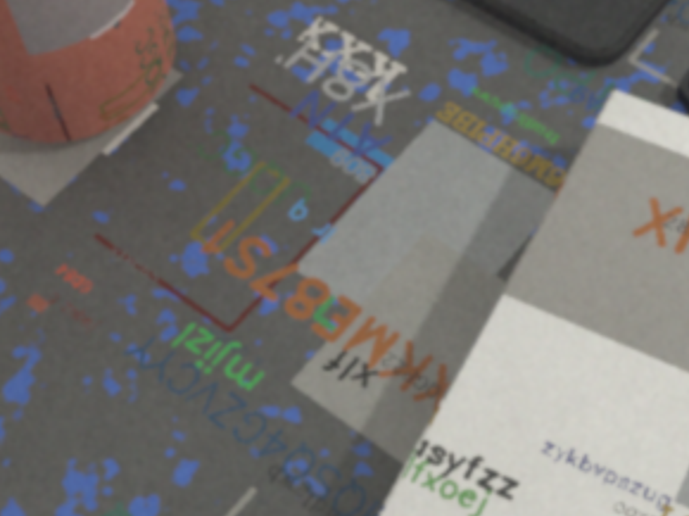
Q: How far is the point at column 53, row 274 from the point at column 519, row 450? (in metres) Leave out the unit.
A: 0.151
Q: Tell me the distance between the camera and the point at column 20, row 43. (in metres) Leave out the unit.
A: 0.414
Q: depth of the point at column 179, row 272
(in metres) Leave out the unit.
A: 0.433
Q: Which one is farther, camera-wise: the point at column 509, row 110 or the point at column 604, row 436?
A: point at column 509, row 110
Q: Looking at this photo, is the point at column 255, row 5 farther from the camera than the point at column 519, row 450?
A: yep
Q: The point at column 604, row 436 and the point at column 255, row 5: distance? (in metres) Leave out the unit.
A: 0.195
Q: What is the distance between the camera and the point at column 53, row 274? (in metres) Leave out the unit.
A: 0.436
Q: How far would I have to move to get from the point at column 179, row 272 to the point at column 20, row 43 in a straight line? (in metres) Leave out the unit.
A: 0.078
